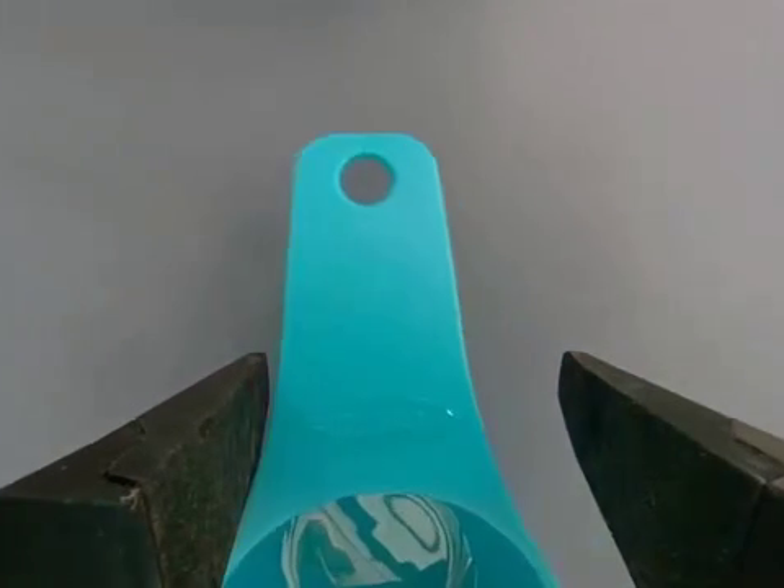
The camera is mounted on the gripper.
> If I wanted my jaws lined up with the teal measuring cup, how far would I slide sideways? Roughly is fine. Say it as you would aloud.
One centimetre to the left.
